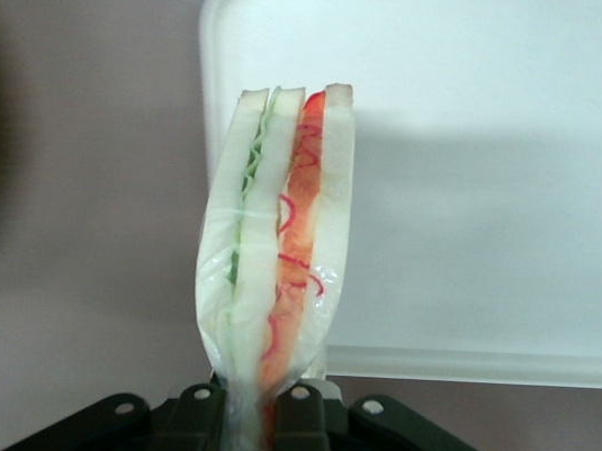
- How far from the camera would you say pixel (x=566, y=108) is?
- 25.6 centimeters
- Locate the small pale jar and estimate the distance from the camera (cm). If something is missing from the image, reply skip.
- skip
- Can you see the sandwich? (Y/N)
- Y
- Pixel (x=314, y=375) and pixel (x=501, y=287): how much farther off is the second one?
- 17.0 centimeters
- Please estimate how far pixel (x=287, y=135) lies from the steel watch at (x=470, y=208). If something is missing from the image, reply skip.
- skip
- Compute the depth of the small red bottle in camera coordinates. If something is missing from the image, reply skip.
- skip
